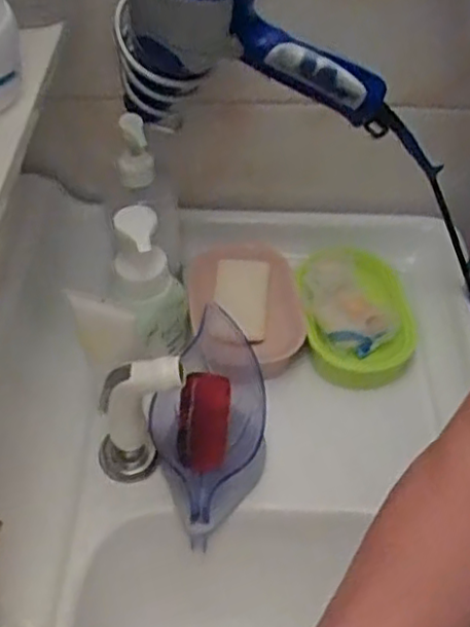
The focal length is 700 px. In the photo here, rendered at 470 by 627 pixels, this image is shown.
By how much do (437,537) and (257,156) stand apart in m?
0.453

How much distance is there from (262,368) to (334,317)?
9.0cm

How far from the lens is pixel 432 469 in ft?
1.326

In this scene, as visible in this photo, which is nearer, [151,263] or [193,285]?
[151,263]

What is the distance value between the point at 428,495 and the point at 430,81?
41.6 cm

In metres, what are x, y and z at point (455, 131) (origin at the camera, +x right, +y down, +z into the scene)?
(0.219, -0.182, 0.689)

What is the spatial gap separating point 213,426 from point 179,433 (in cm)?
2.8

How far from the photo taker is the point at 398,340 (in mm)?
660

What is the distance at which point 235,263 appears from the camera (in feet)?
2.370

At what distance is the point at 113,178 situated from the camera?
2.484 feet

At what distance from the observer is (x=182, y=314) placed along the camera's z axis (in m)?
0.654

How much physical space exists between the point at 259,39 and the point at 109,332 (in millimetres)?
252

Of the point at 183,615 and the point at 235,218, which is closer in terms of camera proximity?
the point at 183,615

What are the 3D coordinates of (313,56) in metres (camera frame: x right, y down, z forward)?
(0.058, -0.191, 0.515)

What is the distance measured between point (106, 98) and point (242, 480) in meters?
0.385

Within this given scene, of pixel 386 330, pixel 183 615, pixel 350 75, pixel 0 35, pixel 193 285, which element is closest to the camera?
pixel 0 35

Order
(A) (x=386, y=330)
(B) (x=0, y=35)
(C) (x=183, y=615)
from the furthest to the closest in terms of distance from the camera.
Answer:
(A) (x=386, y=330) > (C) (x=183, y=615) > (B) (x=0, y=35)

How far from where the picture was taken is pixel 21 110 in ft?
1.475

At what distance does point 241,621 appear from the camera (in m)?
0.589

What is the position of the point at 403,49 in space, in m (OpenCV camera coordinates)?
(0.151, -0.237, 0.620)

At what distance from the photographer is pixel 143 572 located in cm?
59.3

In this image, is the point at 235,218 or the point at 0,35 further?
the point at 235,218

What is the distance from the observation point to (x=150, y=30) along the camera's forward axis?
490 mm
